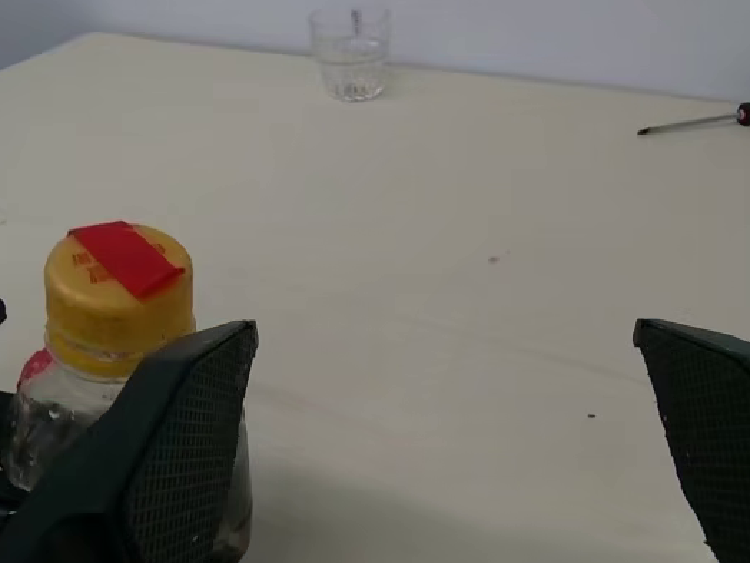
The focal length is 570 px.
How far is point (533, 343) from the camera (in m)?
0.327
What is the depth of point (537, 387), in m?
0.302
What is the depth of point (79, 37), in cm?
80.0
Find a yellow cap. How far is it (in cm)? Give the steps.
Pixel: (102, 330)
Opposite edges: (47, 305), (190, 298)
Span in the image = sqrt((190 - 47)**2 + (305 - 298)**2) = 143 px
Real span ~ 3.5 cm
Depth = focal length * real span / span in the image = 570 * 3.5 / 143 = 14.0 cm
